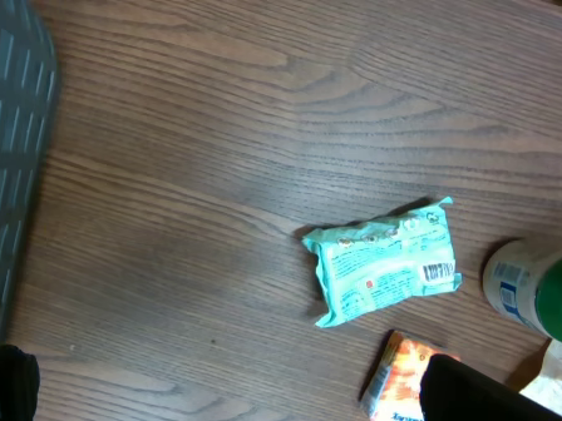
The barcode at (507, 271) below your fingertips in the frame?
No.
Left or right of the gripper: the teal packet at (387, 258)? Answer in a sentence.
Compared with the jaws, the teal packet at (387, 258) is off to the right.
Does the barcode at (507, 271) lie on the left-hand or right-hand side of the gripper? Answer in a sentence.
In this image, the barcode at (507, 271) sits on the gripper's right.
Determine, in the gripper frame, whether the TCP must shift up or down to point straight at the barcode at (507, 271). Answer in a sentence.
In the gripper's own frame, the vertical direction toward the barcode at (507, 271) is down.
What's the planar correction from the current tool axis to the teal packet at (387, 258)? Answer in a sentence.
To center the teal packet at (387, 258) on the tool axis, the gripper moves 12.1 centimetres to the right and 8.7 centimetres down.
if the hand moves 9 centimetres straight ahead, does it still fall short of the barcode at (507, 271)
Yes.
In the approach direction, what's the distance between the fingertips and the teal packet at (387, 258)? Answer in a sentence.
Moving straight along its axis, the tool tip reaches the level of the teal packet at (387, 258) after 19.8 centimetres.
